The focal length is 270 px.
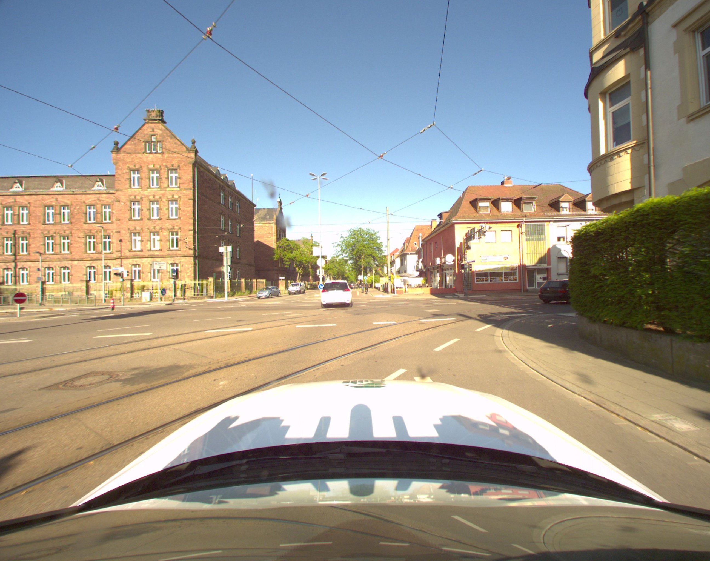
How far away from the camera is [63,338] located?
301 inches

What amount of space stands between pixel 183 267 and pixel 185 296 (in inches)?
158

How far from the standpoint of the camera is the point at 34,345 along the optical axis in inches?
268

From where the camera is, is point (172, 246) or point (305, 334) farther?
point (172, 246)

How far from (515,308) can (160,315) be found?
1796 cm

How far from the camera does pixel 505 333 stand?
24.0 feet

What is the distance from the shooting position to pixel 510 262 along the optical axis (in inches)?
1080

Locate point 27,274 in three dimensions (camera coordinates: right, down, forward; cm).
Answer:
(-4208, -53, 3366)

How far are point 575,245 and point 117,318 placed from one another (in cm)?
1812

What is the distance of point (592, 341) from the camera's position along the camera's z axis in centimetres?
557

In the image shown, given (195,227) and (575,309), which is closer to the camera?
(575,309)

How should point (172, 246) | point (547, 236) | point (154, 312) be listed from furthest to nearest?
point (172, 246), point (547, 236), point (154, 312)

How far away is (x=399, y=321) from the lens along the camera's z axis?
10.0 metres

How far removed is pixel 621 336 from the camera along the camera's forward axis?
4663 mm

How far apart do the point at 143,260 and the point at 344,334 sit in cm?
3584

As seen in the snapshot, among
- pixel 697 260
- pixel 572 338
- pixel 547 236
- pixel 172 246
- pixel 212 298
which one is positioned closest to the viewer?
pixel 697 260

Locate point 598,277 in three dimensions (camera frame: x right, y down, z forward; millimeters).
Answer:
(4581, -30, 5095)

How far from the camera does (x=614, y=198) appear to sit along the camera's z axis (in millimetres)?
7954

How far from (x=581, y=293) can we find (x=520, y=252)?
24914 millimetres

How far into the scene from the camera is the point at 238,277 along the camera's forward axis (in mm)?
45325

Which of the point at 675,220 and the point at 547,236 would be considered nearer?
the point at 675,220

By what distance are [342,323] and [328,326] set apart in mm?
700

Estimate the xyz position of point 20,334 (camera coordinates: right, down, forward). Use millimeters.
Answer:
(-10783, 1755, 8437)
